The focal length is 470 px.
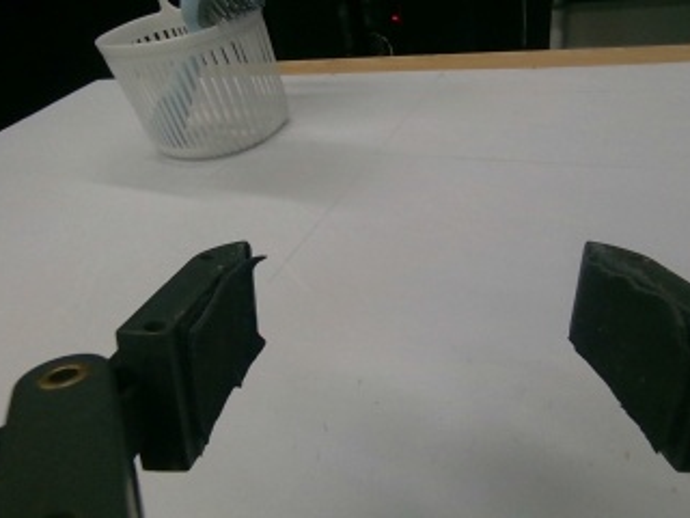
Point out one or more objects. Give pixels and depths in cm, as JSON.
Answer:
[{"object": "basket", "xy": [195, 91], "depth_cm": 34.7}]

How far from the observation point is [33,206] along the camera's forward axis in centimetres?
39.8

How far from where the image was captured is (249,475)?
0.557ft

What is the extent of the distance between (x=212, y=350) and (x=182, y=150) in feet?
1.12

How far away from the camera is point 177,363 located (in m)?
0.07

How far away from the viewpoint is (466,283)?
8.46 inches

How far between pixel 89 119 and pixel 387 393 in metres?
0.52

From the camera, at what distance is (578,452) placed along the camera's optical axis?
0.482 ft

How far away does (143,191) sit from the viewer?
1.220 feet

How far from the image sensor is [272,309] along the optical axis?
0.762 ft

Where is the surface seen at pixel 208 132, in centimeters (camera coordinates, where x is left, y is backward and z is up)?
(10.5, -36.7, 9.7)

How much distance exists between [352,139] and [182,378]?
306 mm

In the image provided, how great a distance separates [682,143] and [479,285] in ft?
0.54

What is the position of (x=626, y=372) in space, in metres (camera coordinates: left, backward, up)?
(-0.051, -0.081, -0.021)

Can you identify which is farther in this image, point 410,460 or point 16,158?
point 16,158

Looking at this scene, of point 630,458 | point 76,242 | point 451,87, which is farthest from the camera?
point 451,87

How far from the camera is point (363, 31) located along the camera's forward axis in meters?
1.92

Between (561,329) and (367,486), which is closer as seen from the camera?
(367,486)
